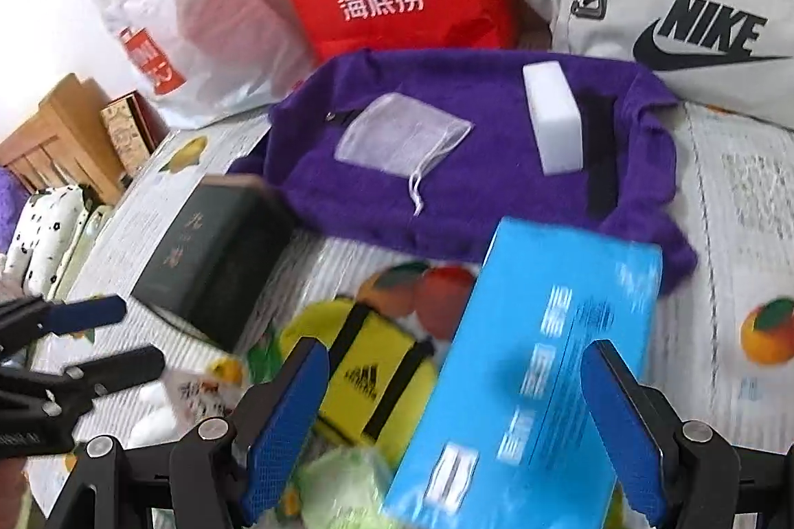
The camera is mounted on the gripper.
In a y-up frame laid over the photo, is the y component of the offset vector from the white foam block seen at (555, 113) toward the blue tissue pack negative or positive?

negative

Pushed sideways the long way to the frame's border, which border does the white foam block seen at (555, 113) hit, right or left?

left

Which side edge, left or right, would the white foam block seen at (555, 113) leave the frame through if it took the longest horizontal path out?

left

